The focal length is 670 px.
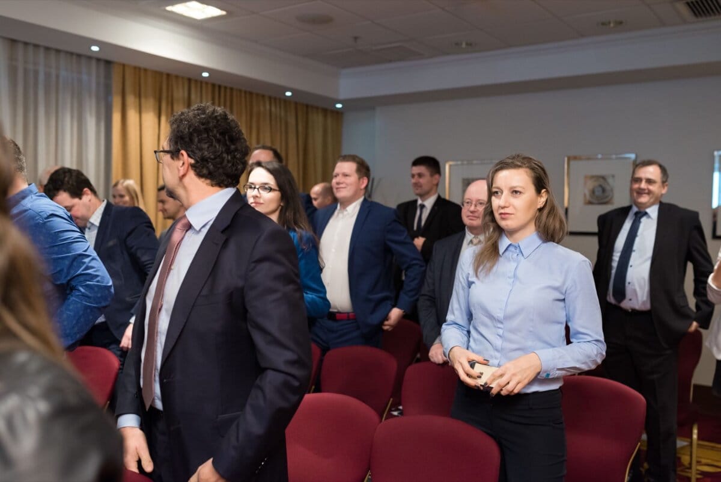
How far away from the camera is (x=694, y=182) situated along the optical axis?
21.5 ft

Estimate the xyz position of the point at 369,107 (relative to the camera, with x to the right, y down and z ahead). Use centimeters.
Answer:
(11, -173, 873)

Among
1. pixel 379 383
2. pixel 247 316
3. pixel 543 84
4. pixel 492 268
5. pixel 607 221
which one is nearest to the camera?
pixel 247 316

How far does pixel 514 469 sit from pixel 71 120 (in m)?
5.56

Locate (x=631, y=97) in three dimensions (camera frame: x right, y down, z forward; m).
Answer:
(2.79, -1.48, 6.94)

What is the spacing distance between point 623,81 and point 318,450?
578 centimetres

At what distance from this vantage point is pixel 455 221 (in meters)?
5.85

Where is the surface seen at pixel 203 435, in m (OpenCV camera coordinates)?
(-0.38, 0.46, 1.61)

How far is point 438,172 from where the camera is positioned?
6184 millimetres

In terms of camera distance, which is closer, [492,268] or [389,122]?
[492,268]

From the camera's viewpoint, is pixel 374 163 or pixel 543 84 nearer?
pixel 543 84

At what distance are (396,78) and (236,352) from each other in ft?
21.1

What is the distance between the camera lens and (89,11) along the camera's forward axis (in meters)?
5.42

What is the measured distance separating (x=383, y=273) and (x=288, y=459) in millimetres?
1771

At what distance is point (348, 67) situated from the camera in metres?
7.89

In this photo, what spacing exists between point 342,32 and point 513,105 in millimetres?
2365

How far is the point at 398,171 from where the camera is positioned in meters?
8.45

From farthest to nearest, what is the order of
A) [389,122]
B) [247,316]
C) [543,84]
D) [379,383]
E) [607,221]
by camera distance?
1. [389,122]
2. [543,84]
3. [607,221]
4. [379,383]
5. [247,316]

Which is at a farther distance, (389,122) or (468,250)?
(389,122)

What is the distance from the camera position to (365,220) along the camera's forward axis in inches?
159

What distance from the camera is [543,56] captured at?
6711 millimetres

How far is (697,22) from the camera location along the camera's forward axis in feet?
19.1

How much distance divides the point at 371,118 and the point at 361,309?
5.37 metres
